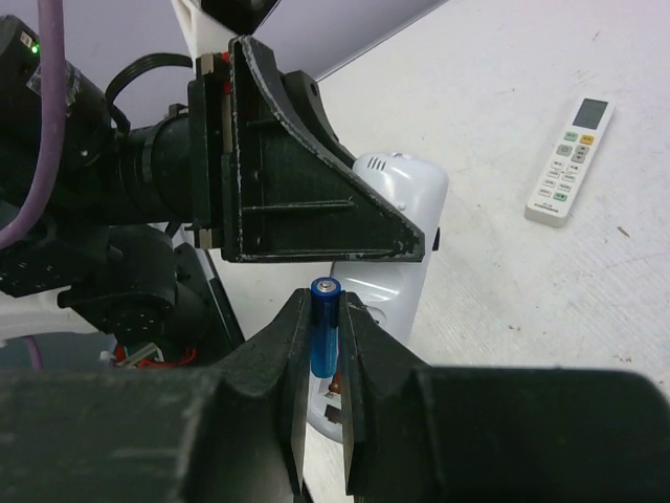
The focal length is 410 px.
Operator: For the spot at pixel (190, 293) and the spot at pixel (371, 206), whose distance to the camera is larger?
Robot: the spot at pixel (190, 293)
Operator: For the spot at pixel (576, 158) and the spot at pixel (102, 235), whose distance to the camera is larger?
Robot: the spot at pixel (576, 158)
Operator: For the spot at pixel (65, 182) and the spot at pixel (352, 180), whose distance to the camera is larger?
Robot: the spot at pixel (65, 182)
